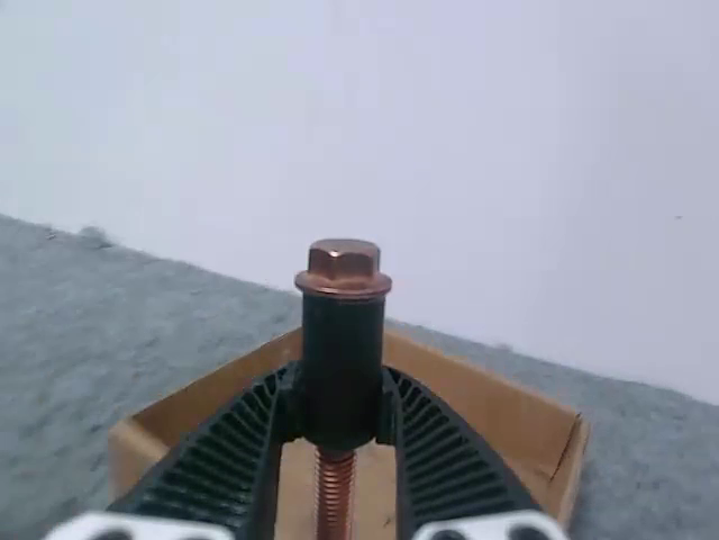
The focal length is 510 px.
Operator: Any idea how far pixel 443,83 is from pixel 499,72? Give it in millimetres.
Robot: roughly 43 mm
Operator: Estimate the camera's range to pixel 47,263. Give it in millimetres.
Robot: 467 mm, roughly.
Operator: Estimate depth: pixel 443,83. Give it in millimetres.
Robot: It's 396 mm away.
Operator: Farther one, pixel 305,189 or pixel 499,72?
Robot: Pixel 305,189 is further away.
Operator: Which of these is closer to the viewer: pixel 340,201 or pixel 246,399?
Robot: Closer: pixel 246,399
